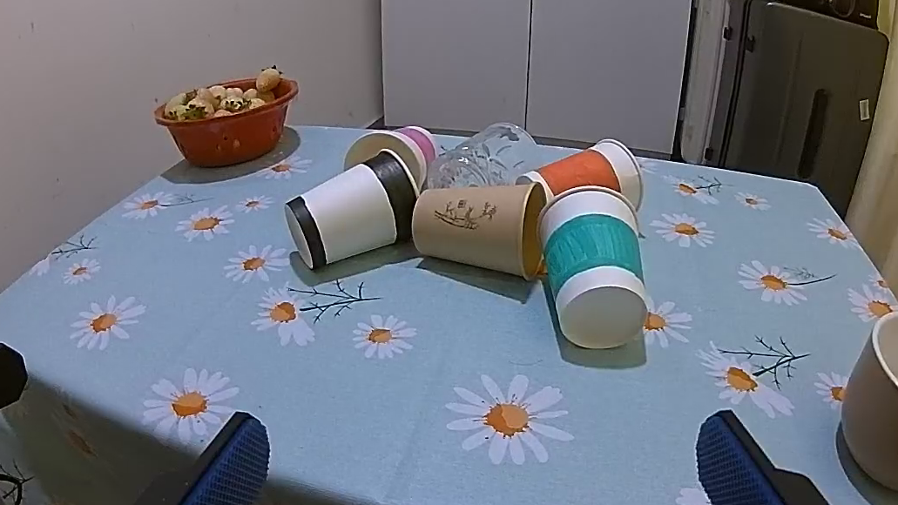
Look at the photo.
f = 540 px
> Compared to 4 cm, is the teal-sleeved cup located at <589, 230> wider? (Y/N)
Y
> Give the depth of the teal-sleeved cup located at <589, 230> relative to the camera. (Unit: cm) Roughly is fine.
33 cm
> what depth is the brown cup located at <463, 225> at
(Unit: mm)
371 mm
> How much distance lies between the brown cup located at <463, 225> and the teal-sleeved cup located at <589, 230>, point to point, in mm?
89 mm
